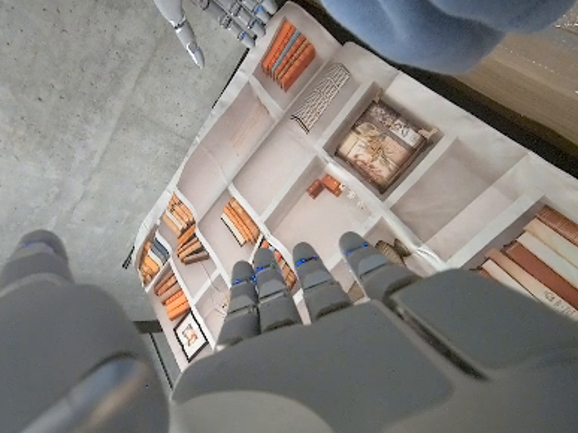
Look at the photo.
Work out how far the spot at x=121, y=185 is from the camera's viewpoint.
46 inches
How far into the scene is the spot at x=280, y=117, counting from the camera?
33 inches
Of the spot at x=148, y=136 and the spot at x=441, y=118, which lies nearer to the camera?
The spot at x=441, y=118
